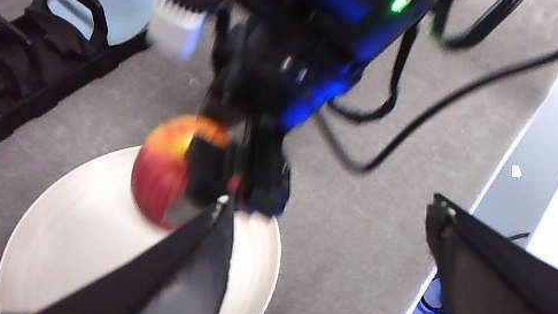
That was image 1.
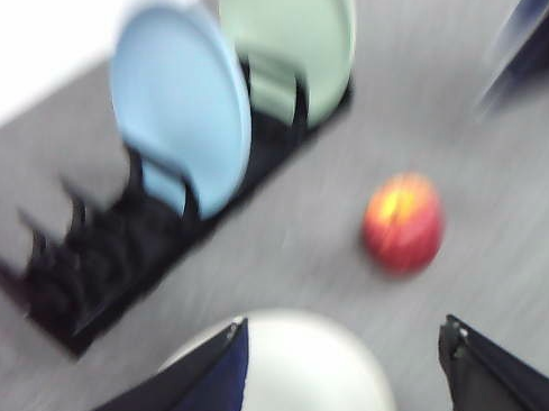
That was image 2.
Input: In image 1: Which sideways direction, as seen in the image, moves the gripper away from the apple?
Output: Right
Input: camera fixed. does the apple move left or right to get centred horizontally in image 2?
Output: Left
